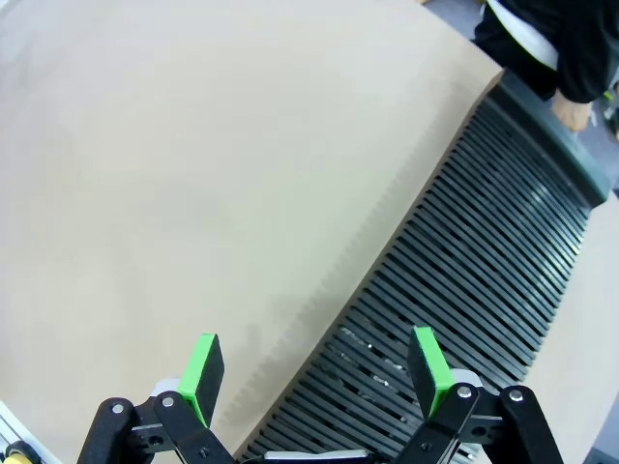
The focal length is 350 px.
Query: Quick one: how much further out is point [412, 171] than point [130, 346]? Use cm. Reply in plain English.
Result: The gap is 5.4 centimetres.
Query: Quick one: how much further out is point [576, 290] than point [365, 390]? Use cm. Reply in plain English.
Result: The gap is 5.4 centimetres.
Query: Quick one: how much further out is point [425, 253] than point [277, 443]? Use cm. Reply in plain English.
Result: The gap is 3.7 centimetres.
